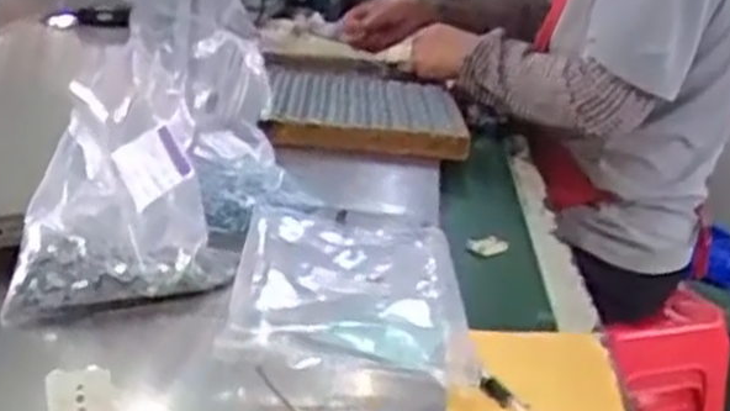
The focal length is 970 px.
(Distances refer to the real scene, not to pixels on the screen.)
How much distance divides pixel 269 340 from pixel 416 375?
107 millimetres

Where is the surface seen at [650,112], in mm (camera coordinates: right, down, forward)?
(415, -135, 1442)

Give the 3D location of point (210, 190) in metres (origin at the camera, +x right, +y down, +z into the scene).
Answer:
(-0.151, -0.014, 0.942)

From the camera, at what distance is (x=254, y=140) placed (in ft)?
3.368

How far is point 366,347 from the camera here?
0.707m

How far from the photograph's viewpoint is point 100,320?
739 millimetres

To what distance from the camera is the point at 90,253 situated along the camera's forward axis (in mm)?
753

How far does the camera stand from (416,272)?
851 millimetres

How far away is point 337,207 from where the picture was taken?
41.64 inches

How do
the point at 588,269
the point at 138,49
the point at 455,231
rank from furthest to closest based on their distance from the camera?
1. the point at 588,269
2. the point at 455,231
3. the point at 138,49

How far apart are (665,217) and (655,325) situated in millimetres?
201

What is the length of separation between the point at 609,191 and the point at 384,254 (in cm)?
72.4

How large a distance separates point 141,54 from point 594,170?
2.737 ft

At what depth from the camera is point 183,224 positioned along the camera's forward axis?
0.854 metres

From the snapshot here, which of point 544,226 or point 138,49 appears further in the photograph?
point 544,226

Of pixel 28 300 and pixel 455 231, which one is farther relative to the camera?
pixel 455 231

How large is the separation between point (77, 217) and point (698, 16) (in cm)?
106.1

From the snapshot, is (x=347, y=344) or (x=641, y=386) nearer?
(x=347, y=344)

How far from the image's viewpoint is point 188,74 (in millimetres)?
991

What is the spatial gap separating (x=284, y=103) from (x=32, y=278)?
2.908 ft

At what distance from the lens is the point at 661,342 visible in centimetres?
163.6

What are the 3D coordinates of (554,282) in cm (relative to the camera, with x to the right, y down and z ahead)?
(19.2, 7.8, 99.7)

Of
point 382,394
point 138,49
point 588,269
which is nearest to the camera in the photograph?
point 382,394
